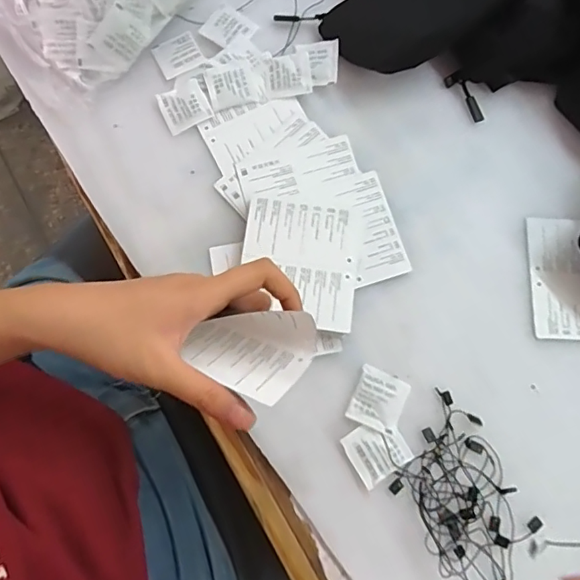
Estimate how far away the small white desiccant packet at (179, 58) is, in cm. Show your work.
Edges: (158, 67), (198, 45)
Physical size ~ 4.1 cm
Apparent size = sqrt((198 - 158)**2 + (67 - 45)**2) = 46 px
Focal length ~ 520 px
Depth = focal length * physical size / apparent size = 520 * 4.1 / 46 = 46.3 cm
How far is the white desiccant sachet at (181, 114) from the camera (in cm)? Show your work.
Edges: (162, 116), (206, 96)
Physical size ~ 4.2 cm
Apparent size = sqrt((206 - 162)**2 + (116 - 96)**2) = 48 px
Depth = focal length * physical size / apparent size = 520 * 4.2 / 48 = 45.5 cm
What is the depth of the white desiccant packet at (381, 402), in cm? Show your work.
Edges: (388, 374), (368, 427)
Physical size ~ 4.3 cm
Apparent size = sqrt((388 - 368)**2 + (427 - 374)**2) = 57 px
Depth = focal length * physical size / apparent size = 520 * 4.3 / 57 = 39.2 cm
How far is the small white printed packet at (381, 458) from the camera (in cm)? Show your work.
Edges: (359, 426), (390, 476)
Physical size ~ 4.3 cm
Apparent size = sqrt((390 - 359)**2 + (476 - 426)**2) = 59 px
Depth = focal length * physical size / apparent size = 520 * 4.3 / 59 = 37.9 cm
